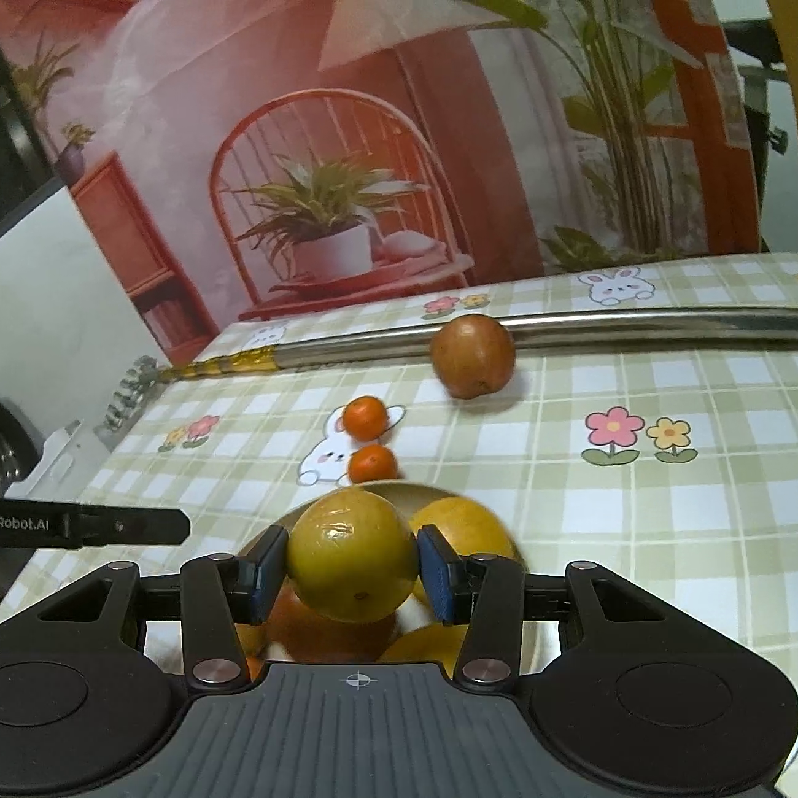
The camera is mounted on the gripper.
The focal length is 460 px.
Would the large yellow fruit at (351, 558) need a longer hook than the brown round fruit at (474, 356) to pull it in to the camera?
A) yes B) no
B) no
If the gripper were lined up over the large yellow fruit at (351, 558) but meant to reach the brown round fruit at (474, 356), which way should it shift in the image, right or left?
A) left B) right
B) right
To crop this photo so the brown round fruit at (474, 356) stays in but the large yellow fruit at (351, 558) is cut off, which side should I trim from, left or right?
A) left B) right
A) left
